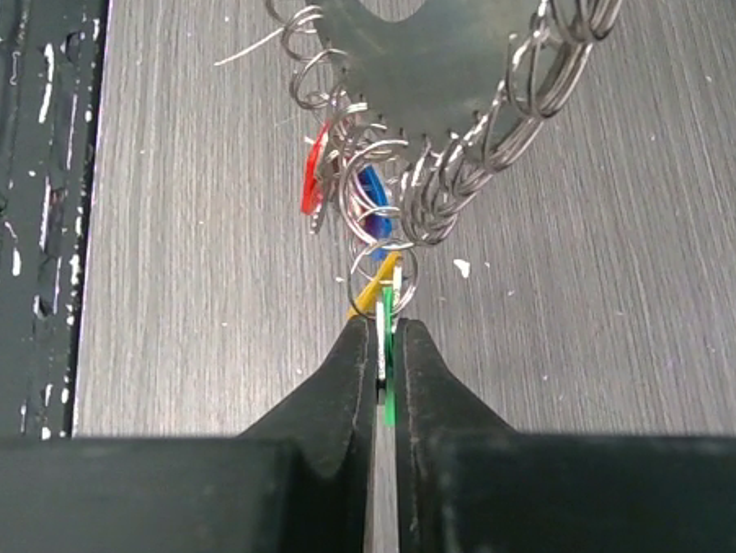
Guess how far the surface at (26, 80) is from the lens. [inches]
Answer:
Approximately 14.1 inches
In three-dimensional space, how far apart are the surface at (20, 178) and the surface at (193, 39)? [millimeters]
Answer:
Approximately 120 millimeters
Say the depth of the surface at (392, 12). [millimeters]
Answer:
Approximately 369 millimeters
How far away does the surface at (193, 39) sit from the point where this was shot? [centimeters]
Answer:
Approximately 36.5 centimeters
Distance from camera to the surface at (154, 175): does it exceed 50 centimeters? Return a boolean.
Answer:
False
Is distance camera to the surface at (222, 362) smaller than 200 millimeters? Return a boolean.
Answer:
False
